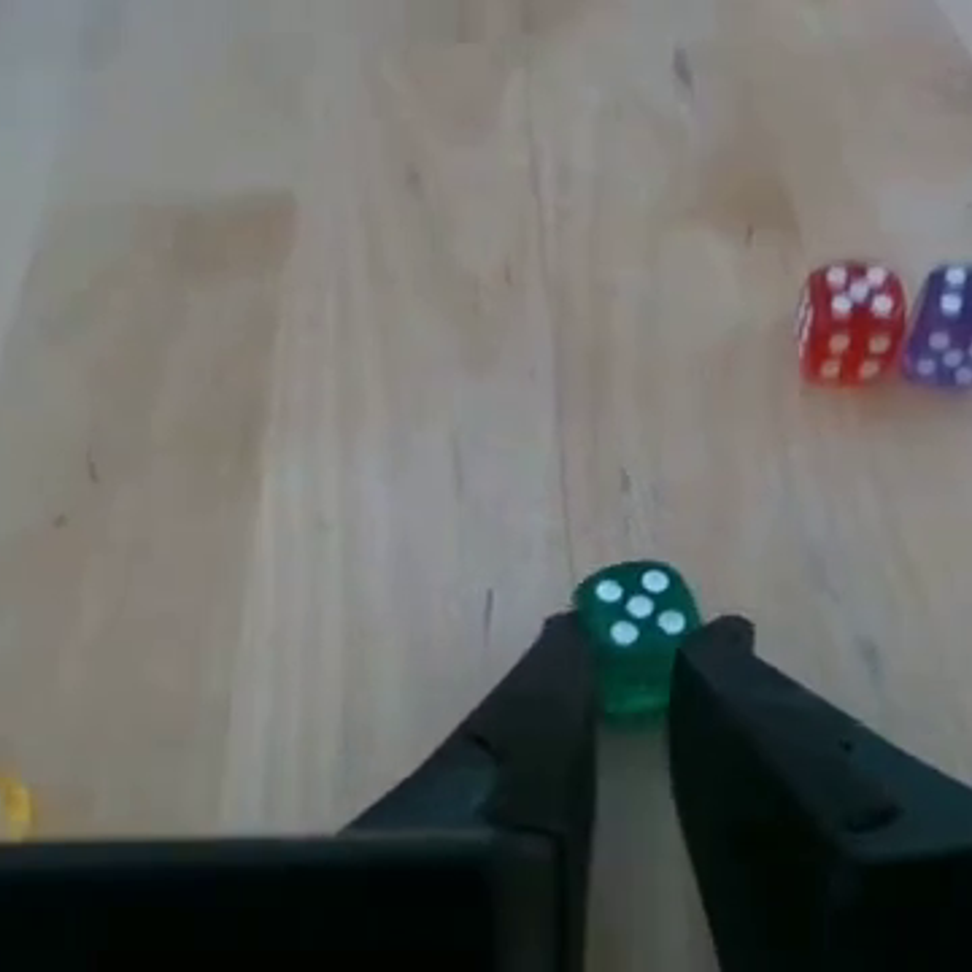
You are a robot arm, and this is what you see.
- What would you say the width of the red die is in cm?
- To grasp the red die, the gripper must open about 1.5 cm.
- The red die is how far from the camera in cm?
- The estimated depth of the red die from the camera is 12.8 cm.
